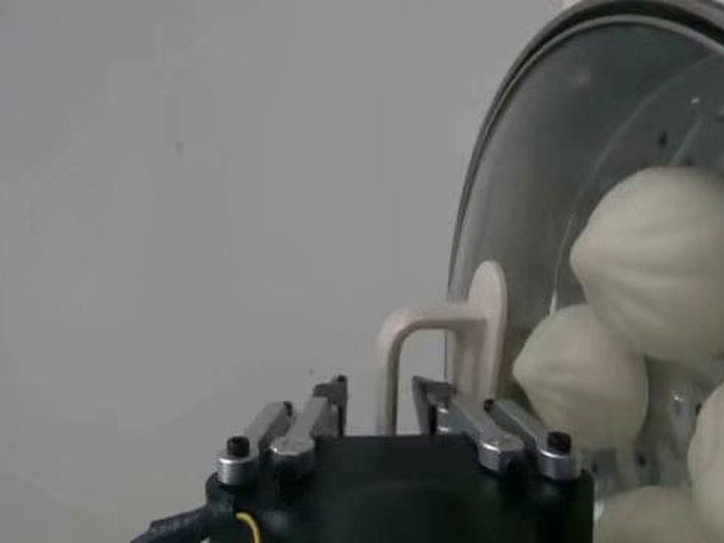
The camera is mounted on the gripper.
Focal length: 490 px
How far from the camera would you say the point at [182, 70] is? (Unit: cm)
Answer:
47.5
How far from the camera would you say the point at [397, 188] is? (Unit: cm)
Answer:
49.2
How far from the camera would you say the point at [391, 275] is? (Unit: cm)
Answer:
50.0
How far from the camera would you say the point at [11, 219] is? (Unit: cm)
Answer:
48.0
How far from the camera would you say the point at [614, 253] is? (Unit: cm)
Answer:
18.7
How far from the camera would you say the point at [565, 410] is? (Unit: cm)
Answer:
24.0
